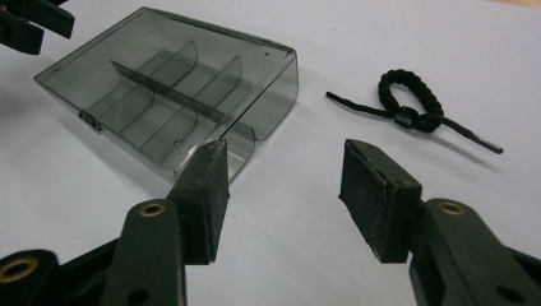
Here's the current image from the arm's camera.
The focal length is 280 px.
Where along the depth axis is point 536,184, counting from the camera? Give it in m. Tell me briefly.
The range from the camera to point 536,184 is 0.166 m.
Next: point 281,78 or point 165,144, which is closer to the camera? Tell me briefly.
Between point 281,78 and point 165,144, the lens is nearest to point 281,78.
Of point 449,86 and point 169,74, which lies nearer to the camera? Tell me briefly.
Of point 449,86 and point 169,74, the shallower in depth is point 449,86.
